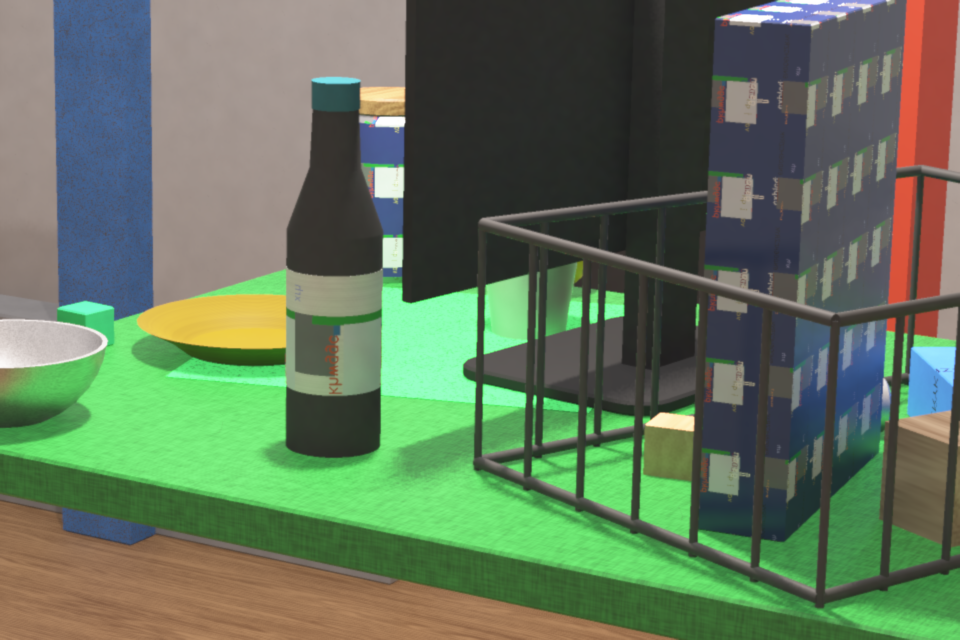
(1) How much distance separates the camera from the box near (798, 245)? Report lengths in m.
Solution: 1.33
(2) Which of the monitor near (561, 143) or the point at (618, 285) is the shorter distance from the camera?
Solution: monitor near (561, 143)
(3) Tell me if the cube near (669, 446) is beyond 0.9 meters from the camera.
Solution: Yep.
